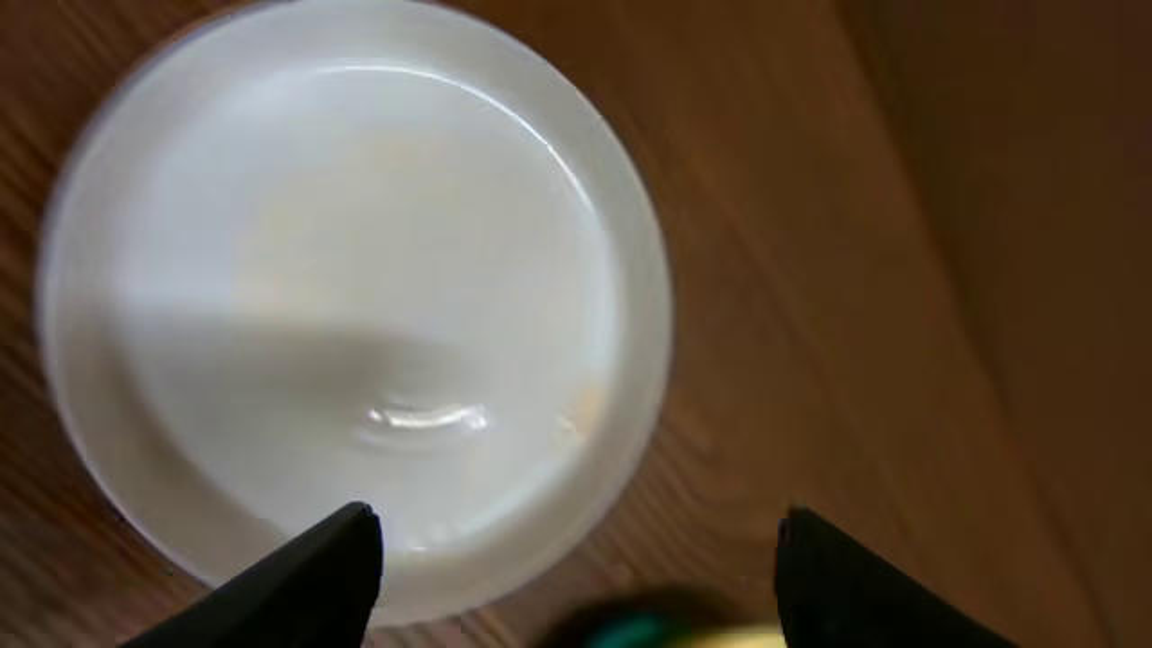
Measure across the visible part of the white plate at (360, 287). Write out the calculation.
Physical span ≈ 19.6 cm
Edge pixels: (46, 220), (664, 387)
Apparent span = √((664 − 46)² + (387 − 220)²) = 640 px
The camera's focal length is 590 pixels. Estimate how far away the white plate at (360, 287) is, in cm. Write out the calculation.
Distance = focal length × physical span ÷ apparent span = 590 × 19.6 ÷ 640 = 18.1 cm
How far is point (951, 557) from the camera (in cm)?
41.0
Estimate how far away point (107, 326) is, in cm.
14.8
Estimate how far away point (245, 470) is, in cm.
16.7
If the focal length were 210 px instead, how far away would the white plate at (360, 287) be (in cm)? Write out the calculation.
Distance = focal length × physical span ÷ apparent span = 210 × 19.6 ÷ 640 = 6.4 cm
